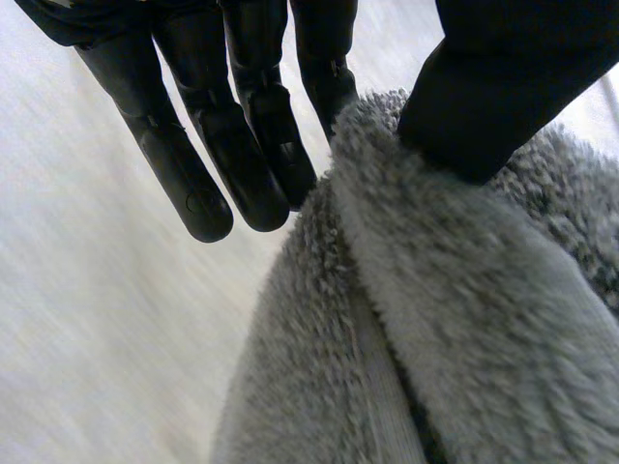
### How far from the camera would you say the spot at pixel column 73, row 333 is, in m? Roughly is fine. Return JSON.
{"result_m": 0.51}

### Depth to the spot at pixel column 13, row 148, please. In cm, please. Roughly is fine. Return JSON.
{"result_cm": 53}

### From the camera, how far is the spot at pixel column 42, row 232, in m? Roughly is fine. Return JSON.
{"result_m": 0.52}

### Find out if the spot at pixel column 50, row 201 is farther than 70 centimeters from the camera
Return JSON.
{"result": false}

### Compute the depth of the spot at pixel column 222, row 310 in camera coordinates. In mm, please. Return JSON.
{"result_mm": 634}

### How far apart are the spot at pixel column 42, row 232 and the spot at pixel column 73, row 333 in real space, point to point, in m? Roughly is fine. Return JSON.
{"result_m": 0.15}

